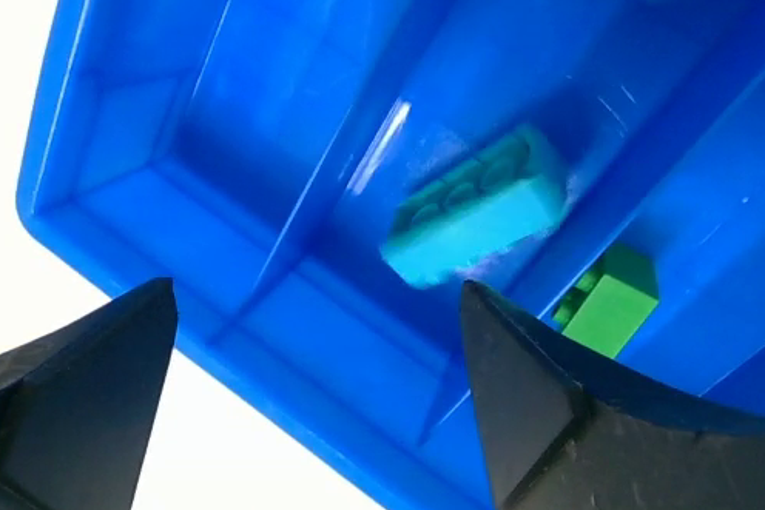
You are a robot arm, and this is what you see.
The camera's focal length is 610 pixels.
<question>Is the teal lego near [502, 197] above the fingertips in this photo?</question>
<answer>yep</answer>
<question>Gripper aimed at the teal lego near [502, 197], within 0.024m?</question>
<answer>nope</answer>
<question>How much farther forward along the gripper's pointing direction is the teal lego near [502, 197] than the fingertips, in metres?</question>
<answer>approximately 0.046m</answer>
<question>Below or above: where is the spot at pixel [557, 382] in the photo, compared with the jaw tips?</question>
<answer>below</answer>
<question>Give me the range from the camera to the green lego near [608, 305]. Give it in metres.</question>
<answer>approximately 0.200m</answer>
